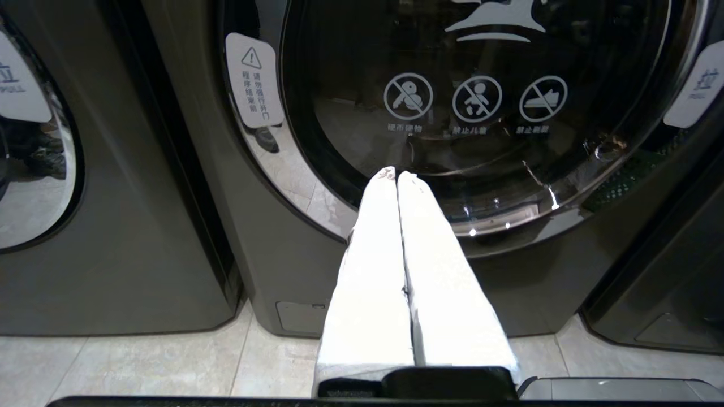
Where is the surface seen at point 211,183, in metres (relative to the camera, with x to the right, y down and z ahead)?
(-0.204, -0.031, 0.499)

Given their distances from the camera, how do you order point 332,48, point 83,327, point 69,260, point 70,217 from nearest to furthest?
point 332,48 < point 70,217 < point 69,260 < point 83,327

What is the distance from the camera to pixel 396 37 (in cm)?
36.1

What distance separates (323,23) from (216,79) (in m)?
0.124

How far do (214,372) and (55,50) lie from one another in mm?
606

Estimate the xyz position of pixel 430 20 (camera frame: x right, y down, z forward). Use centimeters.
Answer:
(6.2, -17.6, 35.0)

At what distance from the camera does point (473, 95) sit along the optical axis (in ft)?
1.307

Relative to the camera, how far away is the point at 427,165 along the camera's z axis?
0.465m

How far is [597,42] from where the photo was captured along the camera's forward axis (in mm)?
368

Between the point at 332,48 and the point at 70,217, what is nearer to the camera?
the point at 332,48

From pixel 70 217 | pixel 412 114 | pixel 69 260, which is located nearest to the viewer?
pixel 412 114

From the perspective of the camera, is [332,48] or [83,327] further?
[83,327]

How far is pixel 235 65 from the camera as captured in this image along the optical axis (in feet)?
1.204

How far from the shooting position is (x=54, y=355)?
0.756 meters

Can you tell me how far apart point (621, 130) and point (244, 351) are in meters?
0.751

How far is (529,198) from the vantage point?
1.635 feet

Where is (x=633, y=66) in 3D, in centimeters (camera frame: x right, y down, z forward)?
(28.2, -14.5, 38.7)

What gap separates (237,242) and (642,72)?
557 mm

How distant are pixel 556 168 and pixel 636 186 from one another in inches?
4.35

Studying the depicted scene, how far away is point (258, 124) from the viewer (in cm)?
40.7

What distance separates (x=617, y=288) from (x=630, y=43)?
0.499 meters

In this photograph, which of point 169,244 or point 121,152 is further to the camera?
point 169,244

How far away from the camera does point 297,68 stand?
0.376 meters
